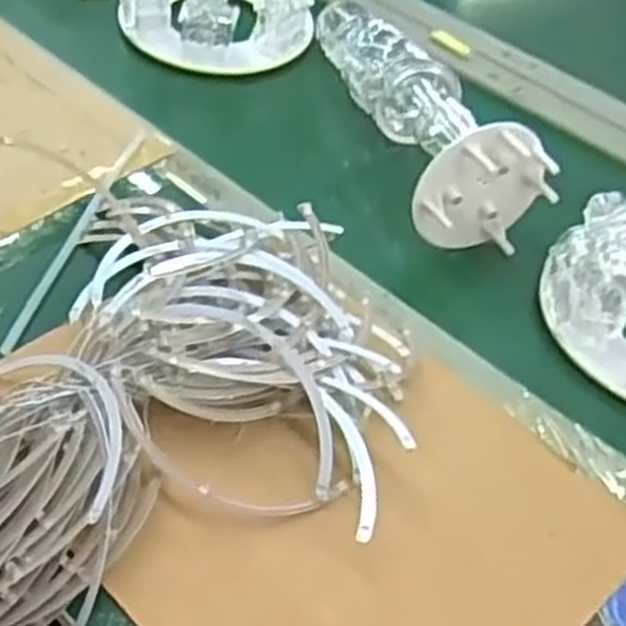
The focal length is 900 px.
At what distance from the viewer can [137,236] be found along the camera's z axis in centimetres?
60.7

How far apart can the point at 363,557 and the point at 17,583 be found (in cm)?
19.5

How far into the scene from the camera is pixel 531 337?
74.0 centimetres

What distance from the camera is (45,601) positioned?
456 millimetres

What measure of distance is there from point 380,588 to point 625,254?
275 mm

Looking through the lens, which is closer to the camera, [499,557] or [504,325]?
[499,557]

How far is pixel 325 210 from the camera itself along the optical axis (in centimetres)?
86.5

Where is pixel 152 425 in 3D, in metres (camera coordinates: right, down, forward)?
(-0.099, 0.070, 0.546)

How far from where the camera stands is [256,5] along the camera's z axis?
845 mm

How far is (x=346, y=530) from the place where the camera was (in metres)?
0.524

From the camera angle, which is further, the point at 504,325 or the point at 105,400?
the point at 504,325

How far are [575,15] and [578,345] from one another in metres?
0.763

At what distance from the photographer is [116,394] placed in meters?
0.512

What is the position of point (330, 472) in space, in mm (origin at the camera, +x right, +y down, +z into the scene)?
(9, 94, 535)

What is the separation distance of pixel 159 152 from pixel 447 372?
302 mm

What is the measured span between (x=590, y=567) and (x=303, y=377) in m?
0.199

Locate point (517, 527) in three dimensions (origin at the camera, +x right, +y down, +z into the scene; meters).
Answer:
(0.120, 0.129, 0.558)

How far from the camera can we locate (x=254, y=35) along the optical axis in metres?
0.860

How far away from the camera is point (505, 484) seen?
0.575 metres

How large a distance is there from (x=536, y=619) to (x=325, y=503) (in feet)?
0.431
